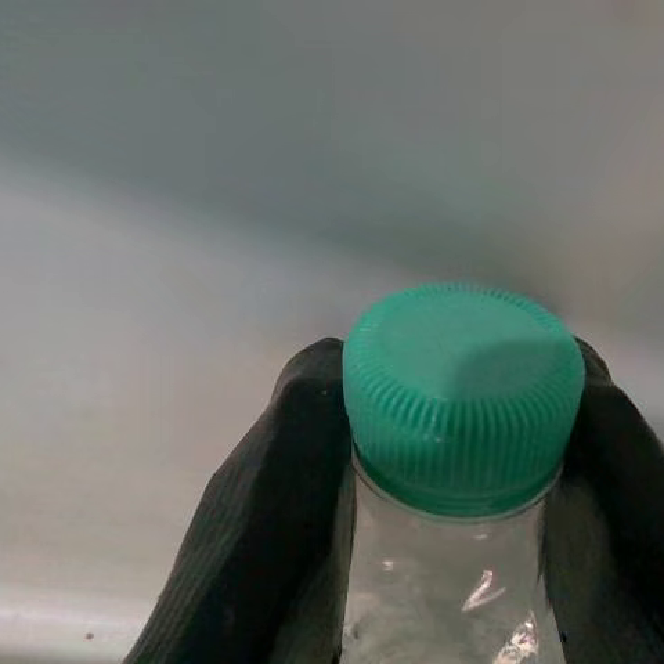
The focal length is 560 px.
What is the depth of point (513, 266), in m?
0.09
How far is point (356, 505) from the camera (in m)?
0.07
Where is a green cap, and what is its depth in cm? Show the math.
Position in the image: (465, 374)
Opposite edges: (346, 400), (578, 400)
Apparent size = 578 - 346 = 232 px
Actual size ≈ 2.8 cm
Depth = focal length * actual size / apparent size = 560 * 2.8 / 232 = 6.8 cm
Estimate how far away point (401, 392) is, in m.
0.07
